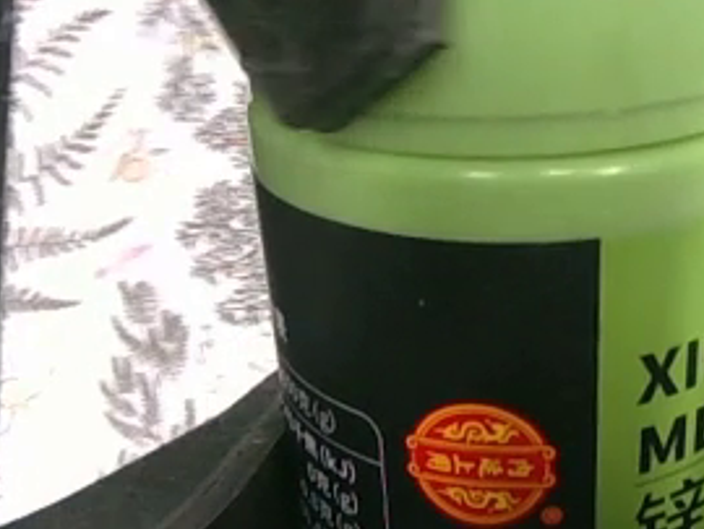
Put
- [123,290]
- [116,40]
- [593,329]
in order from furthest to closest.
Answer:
[116,40], [123,290], [593,329]

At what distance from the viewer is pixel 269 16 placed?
0.07 metres

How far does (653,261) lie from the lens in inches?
3.06

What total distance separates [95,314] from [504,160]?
0.840 feet

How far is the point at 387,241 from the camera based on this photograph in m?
0.08

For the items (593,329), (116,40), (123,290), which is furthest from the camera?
(116,40)

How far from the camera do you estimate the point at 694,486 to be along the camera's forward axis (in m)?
0.09

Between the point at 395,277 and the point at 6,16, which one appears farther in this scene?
the point at 6,16

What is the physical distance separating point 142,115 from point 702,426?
26.9cm

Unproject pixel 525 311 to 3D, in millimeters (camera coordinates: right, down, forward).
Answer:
(14, 4, 80)

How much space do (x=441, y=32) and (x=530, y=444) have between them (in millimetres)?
36

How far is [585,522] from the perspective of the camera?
0.09 metres

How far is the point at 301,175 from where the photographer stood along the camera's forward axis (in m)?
0.08

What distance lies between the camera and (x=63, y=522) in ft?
0.29

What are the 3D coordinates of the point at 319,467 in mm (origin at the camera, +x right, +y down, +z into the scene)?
(-3, 19, 98)

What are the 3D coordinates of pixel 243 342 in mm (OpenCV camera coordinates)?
(-30, 22, 307)

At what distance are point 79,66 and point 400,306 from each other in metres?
0.28

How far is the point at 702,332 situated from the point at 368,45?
0.125 feet

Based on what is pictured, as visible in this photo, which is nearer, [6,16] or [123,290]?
[123,290]

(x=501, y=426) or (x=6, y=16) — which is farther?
(x=6, y=16)

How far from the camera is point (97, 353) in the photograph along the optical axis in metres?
0.31

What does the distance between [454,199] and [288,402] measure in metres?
0.03

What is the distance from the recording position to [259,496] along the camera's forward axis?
10.1 centimetres
